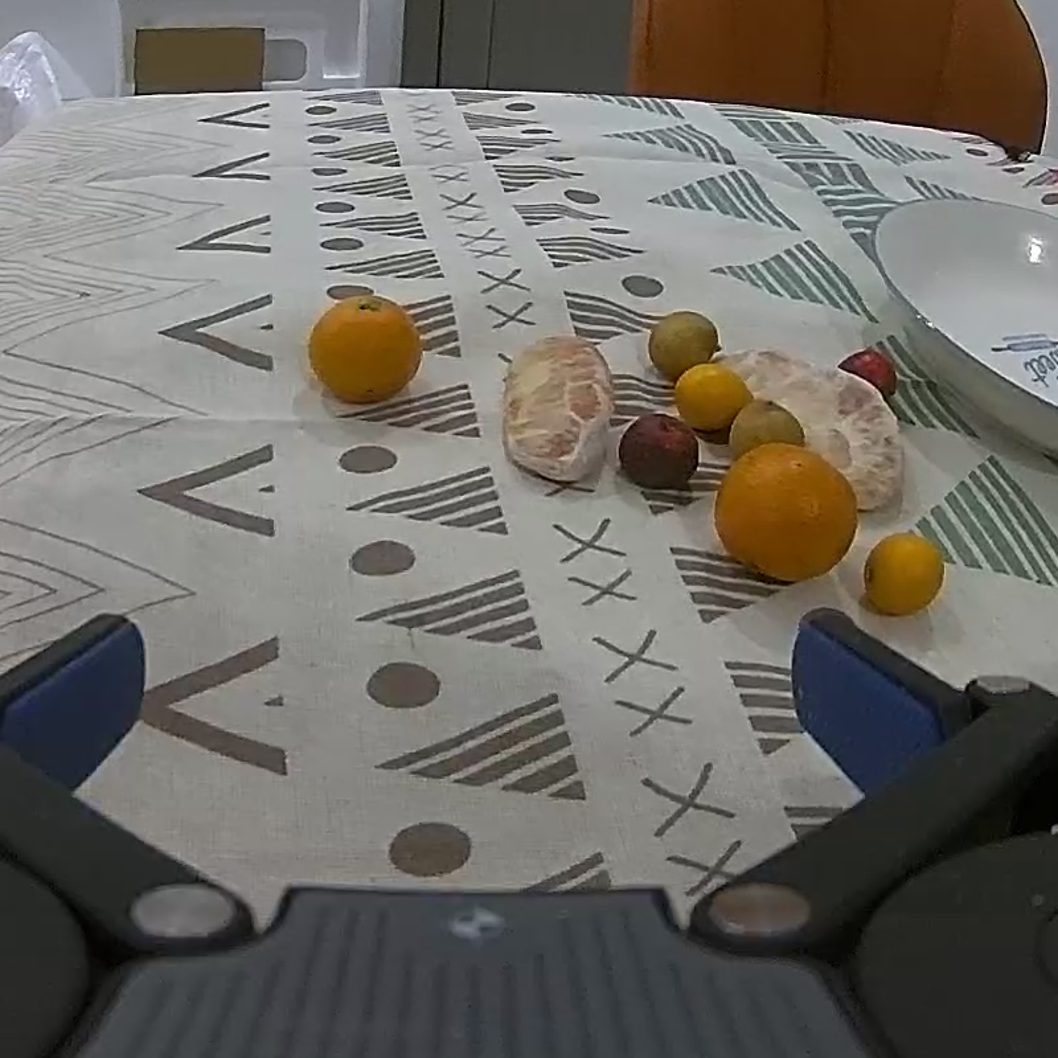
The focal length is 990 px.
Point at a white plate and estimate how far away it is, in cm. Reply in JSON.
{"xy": [1052, 327], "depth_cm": 42.3}
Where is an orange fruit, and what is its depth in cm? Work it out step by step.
Position in the image: (787, 512)
Edges: (757, 571), (816, 453)
Span in the image = √((816 − 757)² + (571 − 453)²) = 132 px
Actual span ≈ 3.8 cm
Depth = focal length × actual span / span in the image = 990 × 3.8 / 132 = 28.5 cm
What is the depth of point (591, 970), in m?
0.054
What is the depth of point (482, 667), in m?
0.254
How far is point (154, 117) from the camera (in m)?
0.571
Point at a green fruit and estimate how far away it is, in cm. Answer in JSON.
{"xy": [684, 339], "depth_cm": 36.1}
